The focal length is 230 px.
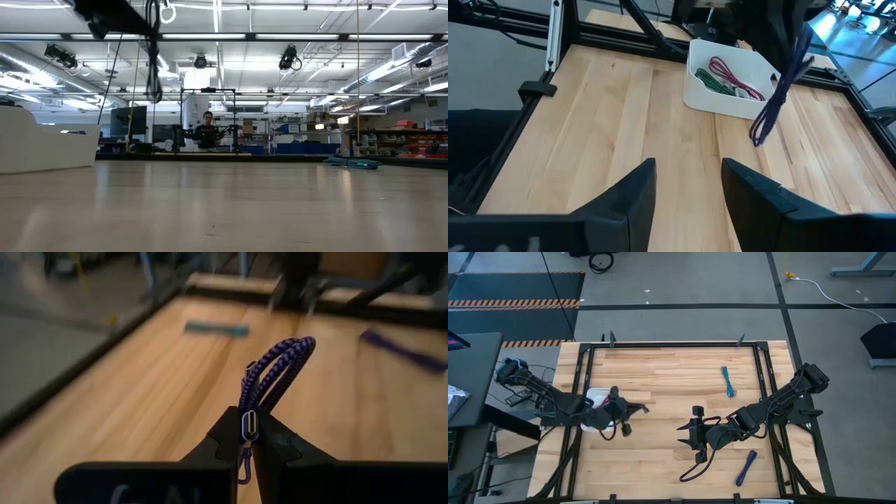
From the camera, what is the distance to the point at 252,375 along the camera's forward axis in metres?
0.105

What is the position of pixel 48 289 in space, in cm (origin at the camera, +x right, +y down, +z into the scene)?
(-257.8, -131.1, 326.2)

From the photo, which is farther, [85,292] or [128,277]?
[128,277]

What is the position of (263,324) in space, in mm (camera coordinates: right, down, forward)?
(98, -147, 598)

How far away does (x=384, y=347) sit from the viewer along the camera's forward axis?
506 millimetres

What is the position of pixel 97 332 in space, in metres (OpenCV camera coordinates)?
(-1.365, -0.509, 2.385)

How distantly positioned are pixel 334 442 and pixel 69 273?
4473mm

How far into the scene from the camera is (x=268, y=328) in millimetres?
582

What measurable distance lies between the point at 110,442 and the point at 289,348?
1.115 ft

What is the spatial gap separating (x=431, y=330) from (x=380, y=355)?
202 mm

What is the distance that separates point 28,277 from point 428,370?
4897 millimetres

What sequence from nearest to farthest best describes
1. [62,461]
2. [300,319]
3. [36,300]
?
[62,461] < [300,319] < [36,300]

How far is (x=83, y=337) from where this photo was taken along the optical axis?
231.4cm

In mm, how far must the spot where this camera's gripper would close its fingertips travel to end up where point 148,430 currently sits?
295

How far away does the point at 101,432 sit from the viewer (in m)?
0.362

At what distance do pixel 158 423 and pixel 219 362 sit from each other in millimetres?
187

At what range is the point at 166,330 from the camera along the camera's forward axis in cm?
58.9

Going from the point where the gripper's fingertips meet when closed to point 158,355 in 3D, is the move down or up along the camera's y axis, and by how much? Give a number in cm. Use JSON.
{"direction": "up", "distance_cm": 7.4}

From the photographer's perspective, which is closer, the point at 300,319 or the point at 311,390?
the point at 311,390

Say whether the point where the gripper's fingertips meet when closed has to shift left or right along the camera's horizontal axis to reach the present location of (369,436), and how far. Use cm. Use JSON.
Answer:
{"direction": "right", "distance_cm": 21.1}

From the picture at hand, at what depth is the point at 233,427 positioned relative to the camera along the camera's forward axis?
0.081 meters

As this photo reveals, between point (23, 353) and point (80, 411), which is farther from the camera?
point (23, 353)

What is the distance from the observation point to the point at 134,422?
37.6 cm

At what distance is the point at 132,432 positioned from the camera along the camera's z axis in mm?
362

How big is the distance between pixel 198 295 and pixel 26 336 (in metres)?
2.624

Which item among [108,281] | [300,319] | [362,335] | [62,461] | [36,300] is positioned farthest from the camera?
[108,281]

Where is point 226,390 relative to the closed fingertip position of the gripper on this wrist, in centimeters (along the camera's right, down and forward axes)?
(-0.9, 0.1, 31.4)
